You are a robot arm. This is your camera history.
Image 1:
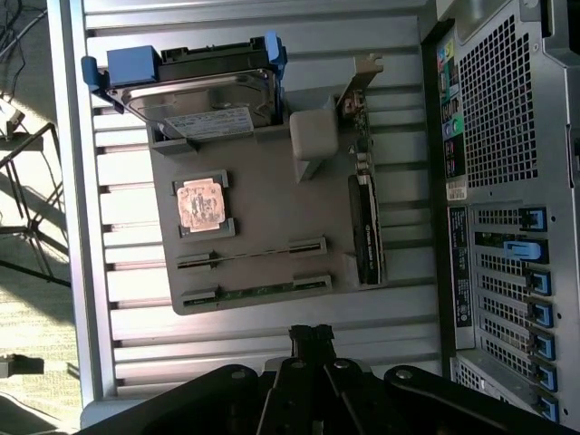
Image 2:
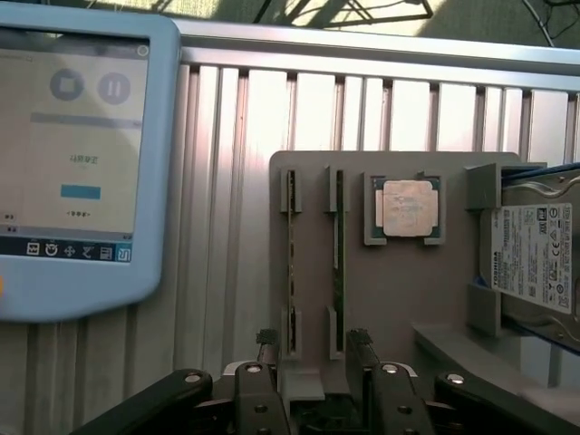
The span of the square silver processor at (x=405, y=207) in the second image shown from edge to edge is 0.048 metres.
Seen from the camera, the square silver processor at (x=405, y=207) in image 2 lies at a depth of 0.274 metres.
